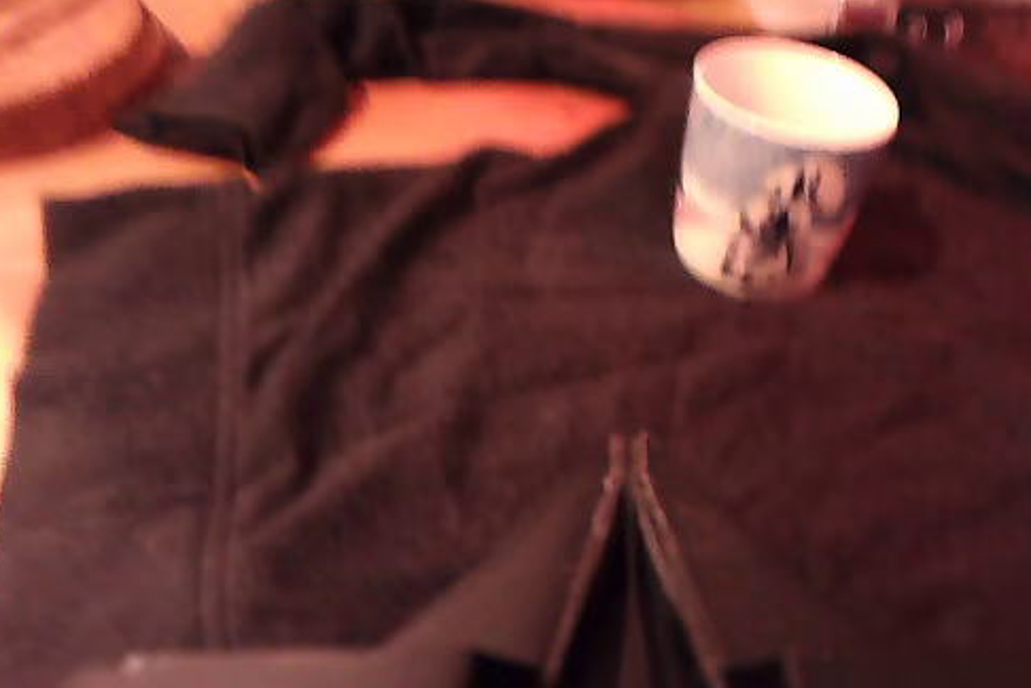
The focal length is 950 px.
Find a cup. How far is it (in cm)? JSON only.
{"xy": [777, 168], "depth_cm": 36.4}
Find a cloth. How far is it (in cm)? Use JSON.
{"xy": [389, 374], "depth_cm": 33.3}
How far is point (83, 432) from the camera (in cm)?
30.0
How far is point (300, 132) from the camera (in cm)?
44.2
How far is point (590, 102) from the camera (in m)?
0.53
